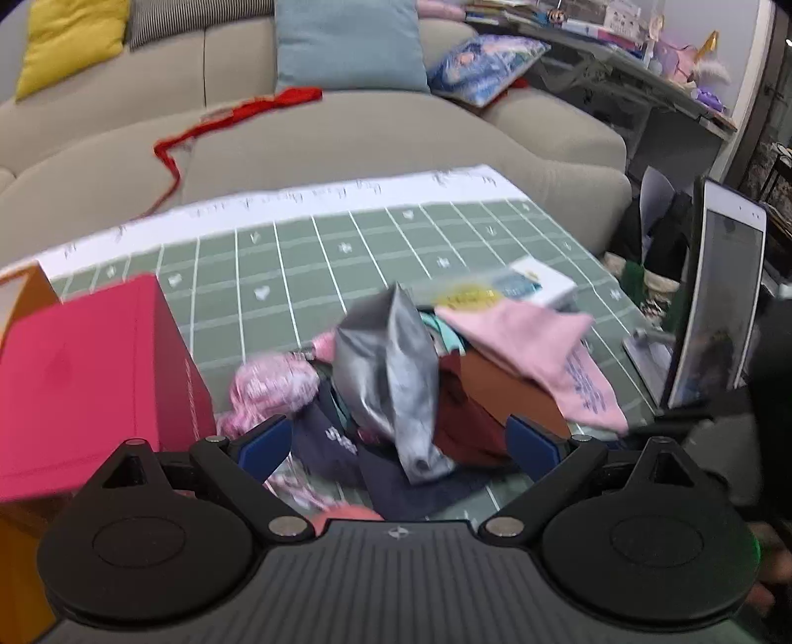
Is the blue cushion at (331, 43) supposed to come closer to the camera or go farther from the camera to get to the grey cloth at (386, 358)? -> closer
Hey, can you tell me if the grey cloth at (386, 358) is wider than 2cm? Answer yes or no. -> yes
